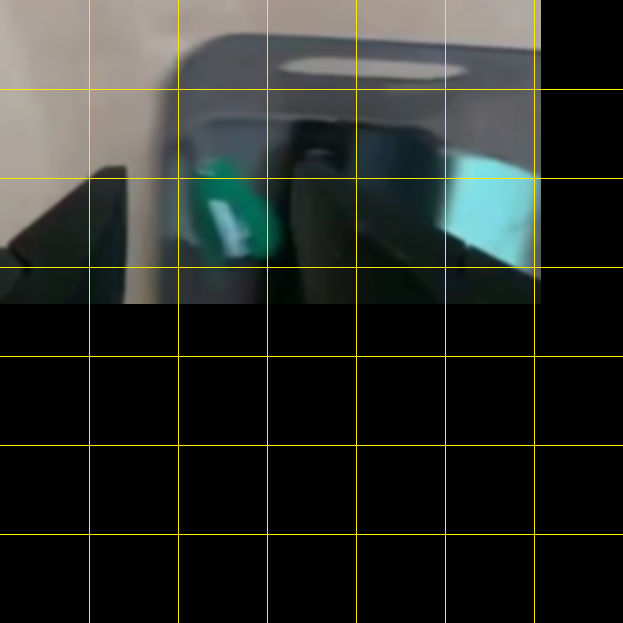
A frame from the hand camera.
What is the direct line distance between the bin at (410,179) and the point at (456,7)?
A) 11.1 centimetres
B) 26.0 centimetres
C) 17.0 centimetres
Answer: A)
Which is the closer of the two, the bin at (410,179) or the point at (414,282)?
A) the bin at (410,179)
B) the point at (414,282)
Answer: B)
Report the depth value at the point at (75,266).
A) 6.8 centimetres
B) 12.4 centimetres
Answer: A)
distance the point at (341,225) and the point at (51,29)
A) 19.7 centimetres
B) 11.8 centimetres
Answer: A)
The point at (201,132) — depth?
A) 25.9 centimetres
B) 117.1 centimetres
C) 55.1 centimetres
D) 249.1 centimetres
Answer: A)
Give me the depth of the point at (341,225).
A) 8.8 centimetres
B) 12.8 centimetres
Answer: A)
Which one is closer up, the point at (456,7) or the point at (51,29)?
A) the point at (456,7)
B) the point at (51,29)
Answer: B)
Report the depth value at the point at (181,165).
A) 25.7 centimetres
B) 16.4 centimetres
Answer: A)
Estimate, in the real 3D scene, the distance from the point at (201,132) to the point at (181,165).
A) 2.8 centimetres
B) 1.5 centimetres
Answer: B)
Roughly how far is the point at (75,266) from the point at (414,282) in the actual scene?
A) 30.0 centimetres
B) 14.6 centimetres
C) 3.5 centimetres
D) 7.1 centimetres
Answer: C)
